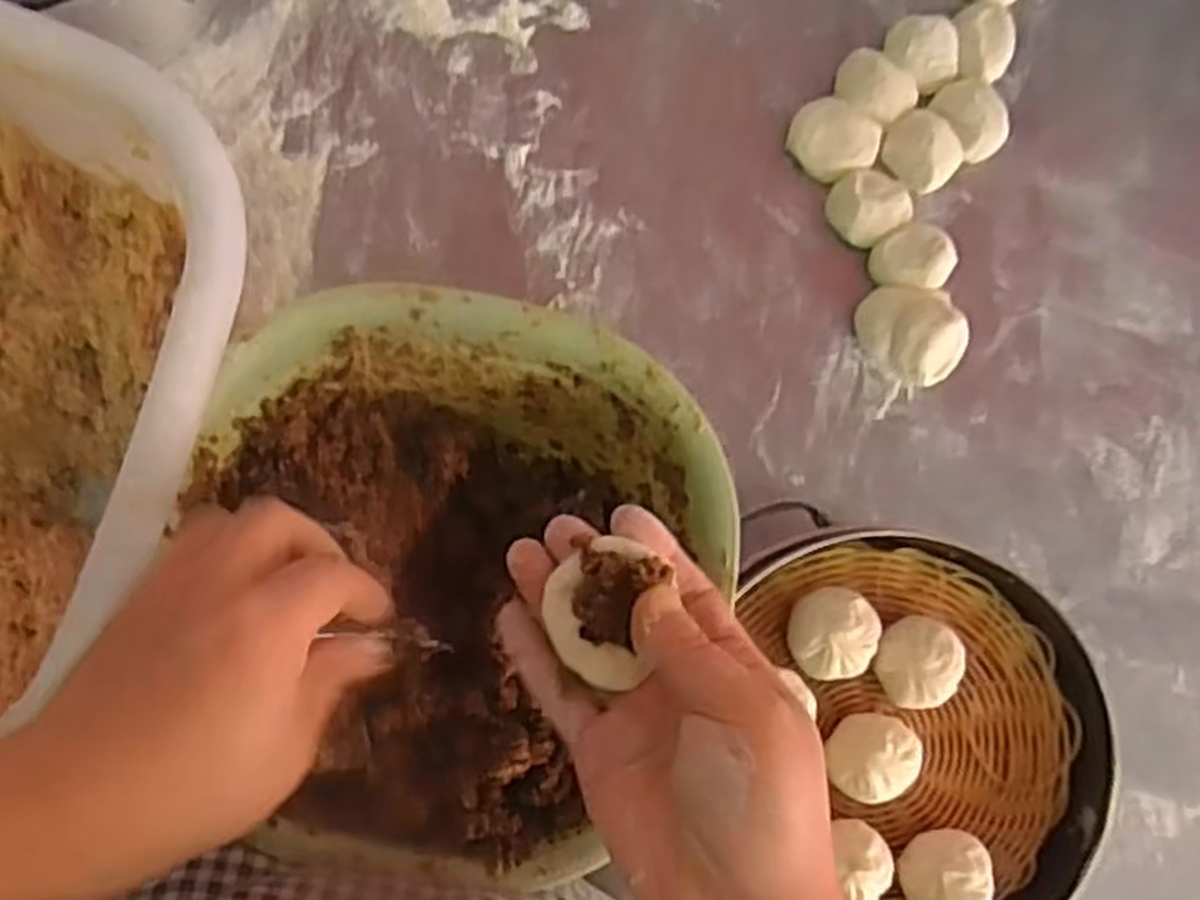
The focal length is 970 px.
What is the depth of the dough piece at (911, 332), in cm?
48.3
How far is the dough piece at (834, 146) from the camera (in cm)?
49.6
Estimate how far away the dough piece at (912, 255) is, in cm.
48.9
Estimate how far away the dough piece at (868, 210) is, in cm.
49.4
